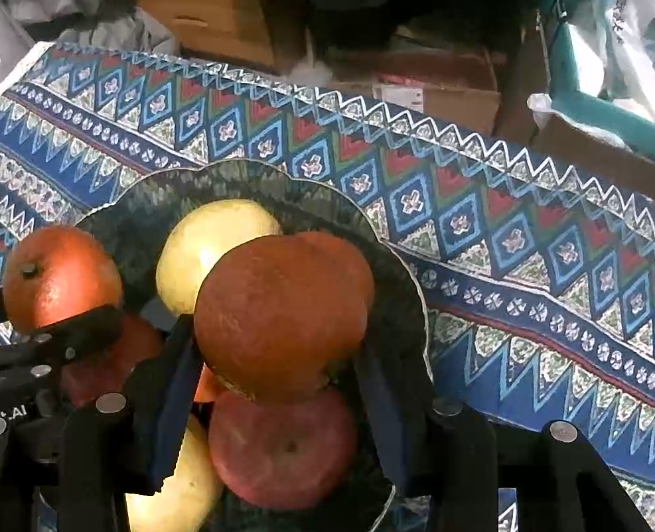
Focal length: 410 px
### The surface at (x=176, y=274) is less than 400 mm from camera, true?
Yes

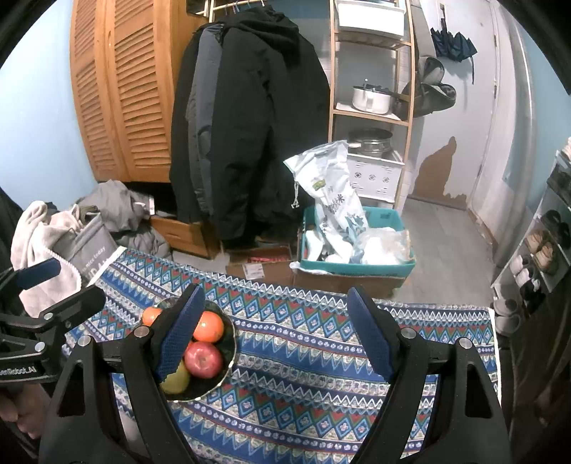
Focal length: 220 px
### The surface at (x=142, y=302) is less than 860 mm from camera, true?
Yes

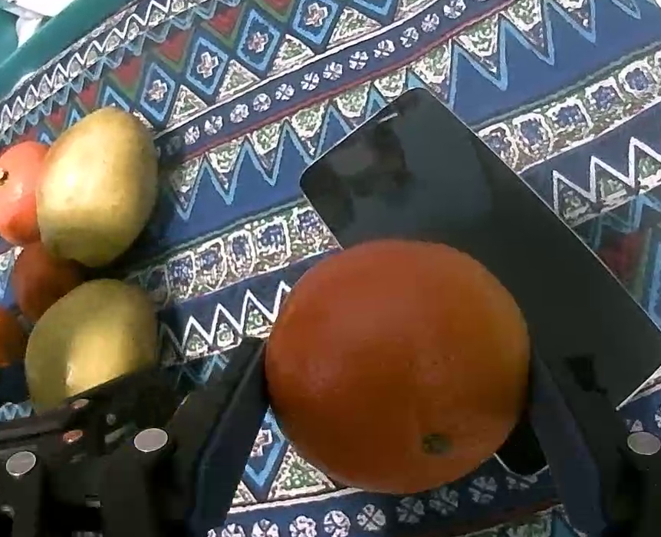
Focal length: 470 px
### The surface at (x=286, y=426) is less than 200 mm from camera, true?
Yes

